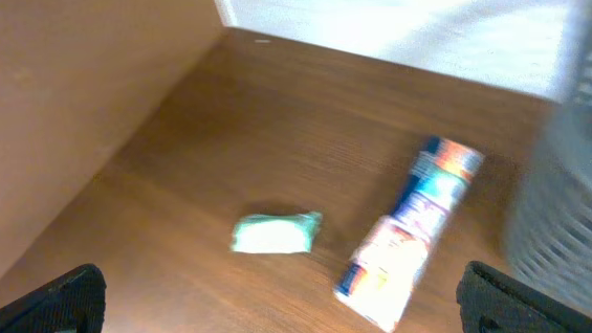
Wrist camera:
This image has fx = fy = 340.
From the viewpoint of this photo, point 117,241 is 55.4 cm away.
From the viewpoint of this photo, point 184,100 is 71.0 cm away.
From the viewpoint of this photo, point 229,3 is 76.4 cm away.
From the viewpoint of this photo, point 33,138 is 52.1 cm away.
